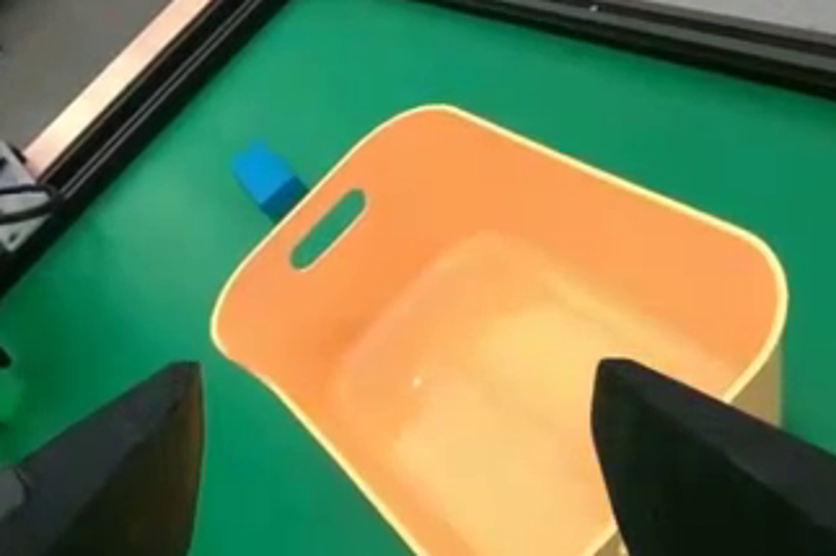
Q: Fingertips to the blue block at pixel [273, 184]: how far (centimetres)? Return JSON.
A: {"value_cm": 40.6}
